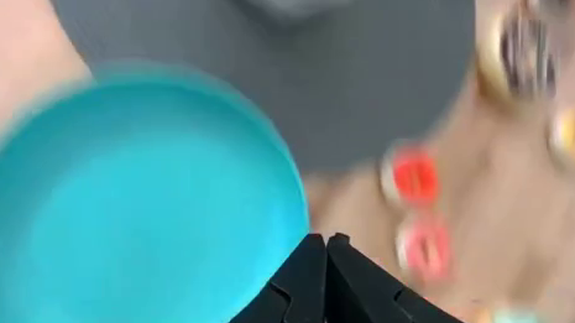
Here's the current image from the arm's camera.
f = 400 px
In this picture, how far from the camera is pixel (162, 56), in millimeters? Looks like 285 mm.
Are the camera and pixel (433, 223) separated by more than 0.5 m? No
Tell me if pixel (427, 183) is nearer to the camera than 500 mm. Yes
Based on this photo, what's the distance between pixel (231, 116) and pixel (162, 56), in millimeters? 66 mm
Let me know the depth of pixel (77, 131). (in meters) 0.248 m or so.
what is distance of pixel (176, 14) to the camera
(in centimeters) Depth: 29.4 cm.
